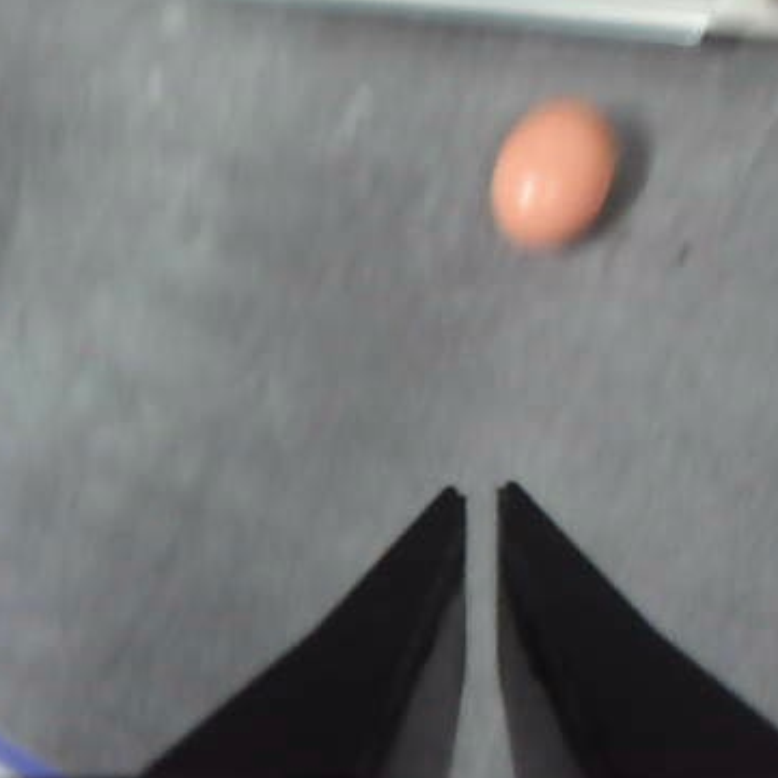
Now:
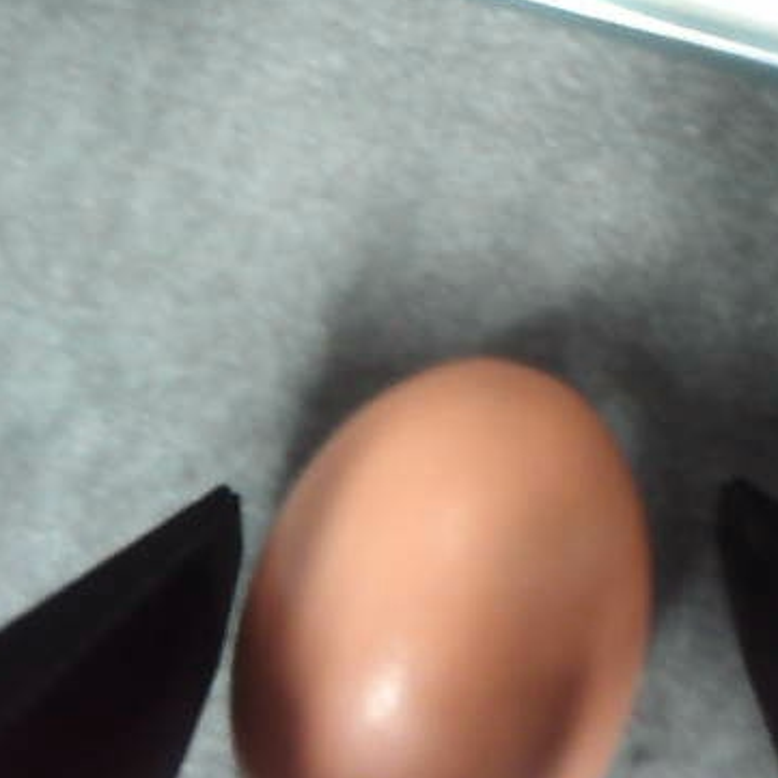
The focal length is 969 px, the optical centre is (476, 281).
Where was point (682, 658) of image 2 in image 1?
[637, 211]
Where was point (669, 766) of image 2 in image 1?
[630, 242]
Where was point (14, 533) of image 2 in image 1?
[418, 200]
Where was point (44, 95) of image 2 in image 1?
[437, 76]
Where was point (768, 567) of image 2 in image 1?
on the gripper
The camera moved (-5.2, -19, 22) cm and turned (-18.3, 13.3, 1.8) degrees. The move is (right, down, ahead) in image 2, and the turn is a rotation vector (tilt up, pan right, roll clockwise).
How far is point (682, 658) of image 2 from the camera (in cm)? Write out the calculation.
In image 1: (637, 211)
Lens distortion: small
Corrected for the turn = (637, 211) rotated by (18.3, -13.3, -1.8) degrees = (405, -119)
Shift in y = -119 - 658 = -777 px
Pixels from centre = -119 - 281 = -400 px
Depth = (focal length * move down - pixels from centre * move ahead) / shift = (969 * (-19) - (-400) * 22) / (-777) = (-18411 - (-8800)) / (-777) = -9611 / (-777) = 12.4 cm
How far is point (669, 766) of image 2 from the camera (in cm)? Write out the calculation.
In image 1: (630, 242)
Lens distortion: small
Corrected for the turn = (630, 242) rotated by (18.3, -13.3, -1.8) degrees = (398, -84)
Shift in y = -84 - 766 = -850 px
Pixels from centre = -84 - 281 = -365 px
Depth = (focal length * move down - pixels from centre * move ahead) / shift = (969 * (-19) - (-365) * 22) / (-850) = (-18411 - (-8030)) / (-850) = -10381 / (-850) = 12.2 cm
